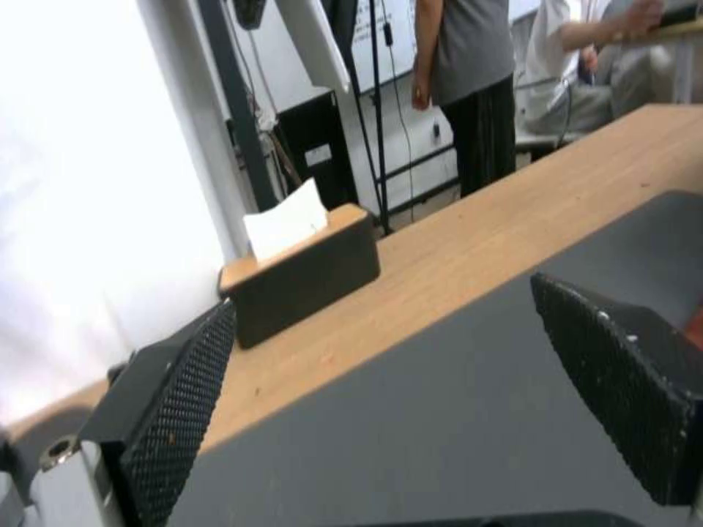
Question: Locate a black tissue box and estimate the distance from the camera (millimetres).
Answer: x=303, y=275, 513 mm

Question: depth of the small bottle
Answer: I can't tell, because I don't see any small bottle.

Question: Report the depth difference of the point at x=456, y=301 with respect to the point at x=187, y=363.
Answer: 333 mm

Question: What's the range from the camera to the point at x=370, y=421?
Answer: 342 mm

